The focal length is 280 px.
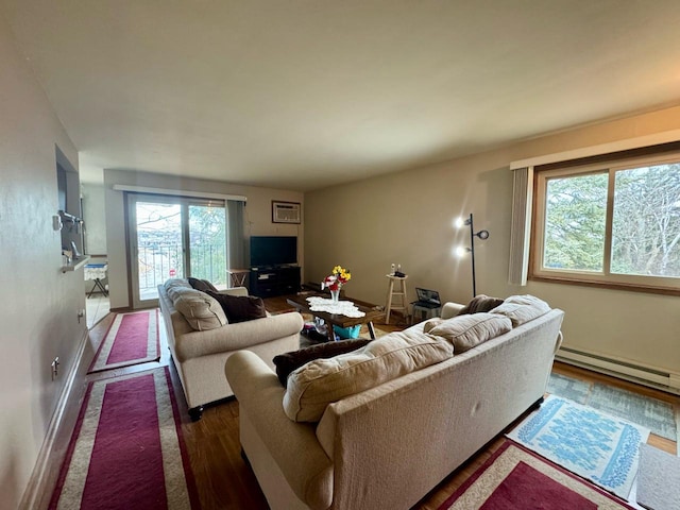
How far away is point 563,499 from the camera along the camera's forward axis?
1.40 metres

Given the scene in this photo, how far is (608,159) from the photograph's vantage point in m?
2.67

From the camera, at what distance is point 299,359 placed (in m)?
1.26

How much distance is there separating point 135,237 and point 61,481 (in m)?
4.16

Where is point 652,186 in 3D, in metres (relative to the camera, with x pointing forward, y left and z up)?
(2.47, -2.76, 0.60)

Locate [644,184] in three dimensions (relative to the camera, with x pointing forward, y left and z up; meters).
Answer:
(2.51, -2.73, 0.63)

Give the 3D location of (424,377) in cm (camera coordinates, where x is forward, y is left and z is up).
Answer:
(110, -33, -48)

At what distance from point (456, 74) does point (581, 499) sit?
2484 mm

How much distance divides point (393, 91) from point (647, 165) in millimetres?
2402

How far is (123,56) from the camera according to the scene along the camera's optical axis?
1.66 m

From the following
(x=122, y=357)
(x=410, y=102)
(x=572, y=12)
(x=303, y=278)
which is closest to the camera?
(x=572, y=12)

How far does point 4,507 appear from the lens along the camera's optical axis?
43.9 inches

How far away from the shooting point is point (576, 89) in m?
2.03

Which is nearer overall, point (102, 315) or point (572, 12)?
point (572, 12)

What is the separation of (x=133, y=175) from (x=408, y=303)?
5.01 meters

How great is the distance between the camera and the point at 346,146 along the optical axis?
130 inches

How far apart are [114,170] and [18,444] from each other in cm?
449

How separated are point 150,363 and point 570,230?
4.52 m

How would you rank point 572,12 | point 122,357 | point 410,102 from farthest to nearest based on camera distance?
1. point 122,357
2. point 410,102
3. point 572,12

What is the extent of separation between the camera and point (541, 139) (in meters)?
3.01

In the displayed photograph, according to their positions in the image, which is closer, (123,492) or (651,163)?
(123,492)

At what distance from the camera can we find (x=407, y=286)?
447 cm

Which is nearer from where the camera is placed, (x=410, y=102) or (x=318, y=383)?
(x=318, y=383)
